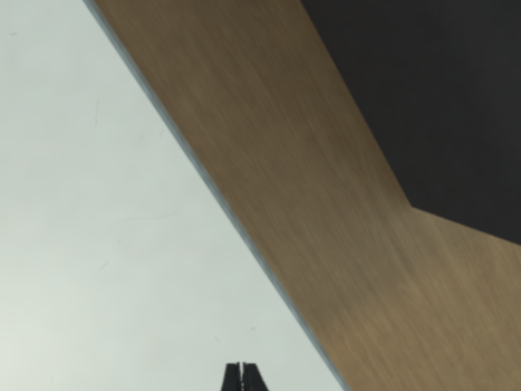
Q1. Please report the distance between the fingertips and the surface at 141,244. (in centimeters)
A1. About 8.4 cm.

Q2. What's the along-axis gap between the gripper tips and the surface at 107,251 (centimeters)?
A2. About 6.0 cm.

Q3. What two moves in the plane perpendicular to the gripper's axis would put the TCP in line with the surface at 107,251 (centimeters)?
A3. Left: 6.7 cm, then up: 2.9 cm.

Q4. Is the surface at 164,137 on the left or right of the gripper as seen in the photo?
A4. Left.

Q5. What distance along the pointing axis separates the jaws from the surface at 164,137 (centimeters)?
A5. About 5.9 cm.

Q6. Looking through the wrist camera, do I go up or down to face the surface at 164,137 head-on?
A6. Up.

